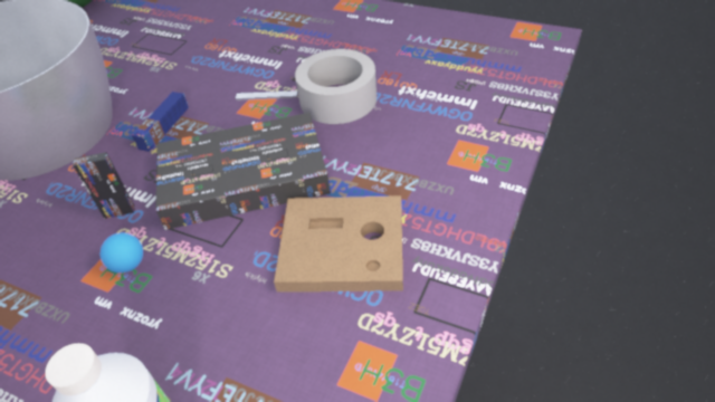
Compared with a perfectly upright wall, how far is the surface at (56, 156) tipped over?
About 16 deg

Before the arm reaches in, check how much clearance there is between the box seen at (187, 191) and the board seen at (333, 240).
About 0.010 m

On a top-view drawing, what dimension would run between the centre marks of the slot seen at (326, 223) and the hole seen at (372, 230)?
About 0.053 m

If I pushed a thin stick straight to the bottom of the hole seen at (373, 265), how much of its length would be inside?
About 0.005 m

